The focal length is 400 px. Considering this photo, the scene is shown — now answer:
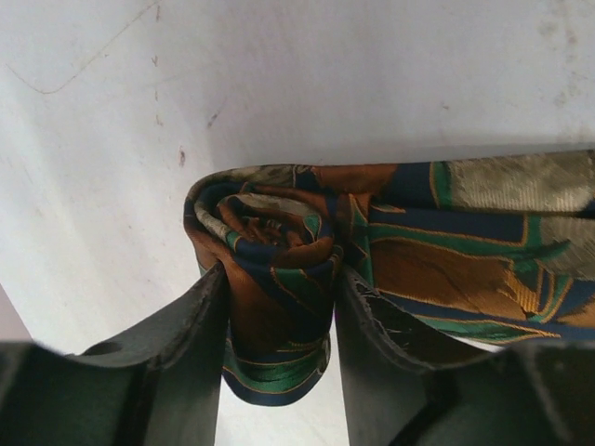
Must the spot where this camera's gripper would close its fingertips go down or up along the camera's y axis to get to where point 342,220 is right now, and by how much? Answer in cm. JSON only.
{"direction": "up", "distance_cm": 1.9}

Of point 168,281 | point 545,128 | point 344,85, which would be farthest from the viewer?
point 168,281

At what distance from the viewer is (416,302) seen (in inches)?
5.44

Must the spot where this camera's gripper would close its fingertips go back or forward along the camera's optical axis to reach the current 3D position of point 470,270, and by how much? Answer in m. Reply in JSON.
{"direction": "back", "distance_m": 0.026}

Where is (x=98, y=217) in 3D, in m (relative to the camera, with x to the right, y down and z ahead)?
(-0.128, -0.003, 0.254)

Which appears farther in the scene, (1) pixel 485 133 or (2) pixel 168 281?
(2) pixel 168 281

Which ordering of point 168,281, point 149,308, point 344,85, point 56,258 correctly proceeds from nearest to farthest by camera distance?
1. point 344,85
2. point 168,281
3. point 149,308
4. point 56,258

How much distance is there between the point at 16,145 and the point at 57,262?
9.6cm

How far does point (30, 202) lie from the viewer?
0.297 meters

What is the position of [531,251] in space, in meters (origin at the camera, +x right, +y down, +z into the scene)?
(0.066, 0.008, 0.113)

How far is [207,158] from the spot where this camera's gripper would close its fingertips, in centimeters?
6.8

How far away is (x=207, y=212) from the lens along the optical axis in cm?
14.9

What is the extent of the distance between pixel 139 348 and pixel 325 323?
0.076 meters

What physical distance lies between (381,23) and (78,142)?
18.9 centimetres

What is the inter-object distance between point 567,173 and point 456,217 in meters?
0.031

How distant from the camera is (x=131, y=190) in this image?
8.78 inches

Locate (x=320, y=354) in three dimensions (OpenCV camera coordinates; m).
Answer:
(0.008, 0.046, 0.141)

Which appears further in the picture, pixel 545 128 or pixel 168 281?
pixel 168 281

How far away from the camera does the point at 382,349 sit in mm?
71

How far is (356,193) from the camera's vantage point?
0.140 m

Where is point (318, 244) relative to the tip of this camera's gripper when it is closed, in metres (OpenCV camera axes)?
(0.011, -0.011, -0.022)

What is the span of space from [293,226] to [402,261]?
3.9 cm

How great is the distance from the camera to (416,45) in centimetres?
11.8

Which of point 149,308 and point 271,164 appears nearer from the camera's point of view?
point 271,164

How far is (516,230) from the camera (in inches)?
4.52

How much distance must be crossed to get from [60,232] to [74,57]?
0.143 meters

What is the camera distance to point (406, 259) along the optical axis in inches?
5.35
